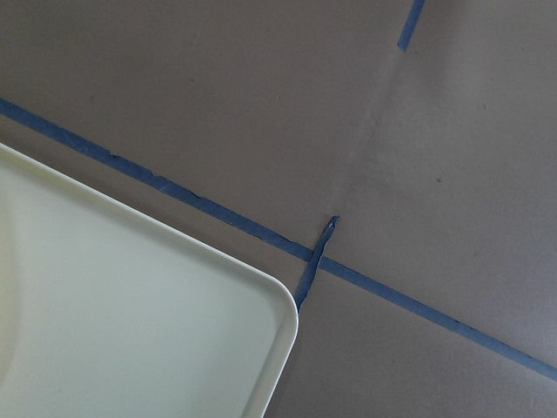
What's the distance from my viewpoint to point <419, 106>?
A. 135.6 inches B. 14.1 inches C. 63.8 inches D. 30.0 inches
B
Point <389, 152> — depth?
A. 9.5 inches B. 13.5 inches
B
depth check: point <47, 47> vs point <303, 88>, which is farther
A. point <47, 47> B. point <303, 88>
B
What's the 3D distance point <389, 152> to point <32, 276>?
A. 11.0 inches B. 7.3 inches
A
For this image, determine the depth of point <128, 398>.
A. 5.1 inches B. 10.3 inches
B
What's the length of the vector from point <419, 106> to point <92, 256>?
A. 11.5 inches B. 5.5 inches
A
